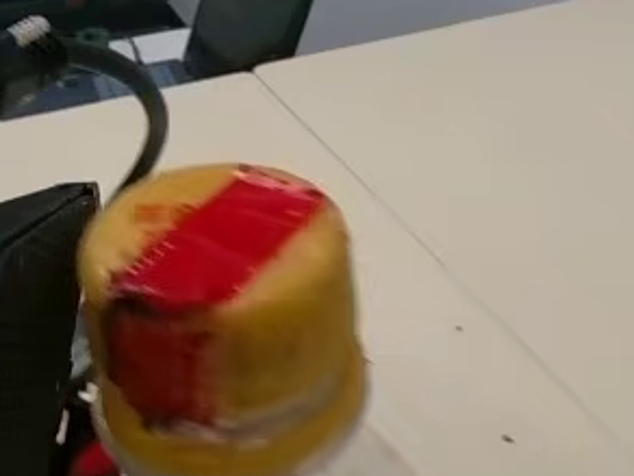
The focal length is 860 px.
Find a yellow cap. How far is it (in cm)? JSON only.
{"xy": [213, 268], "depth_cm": 8.5}
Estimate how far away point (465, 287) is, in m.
0.43
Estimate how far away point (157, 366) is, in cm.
8.4
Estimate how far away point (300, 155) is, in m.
0.57
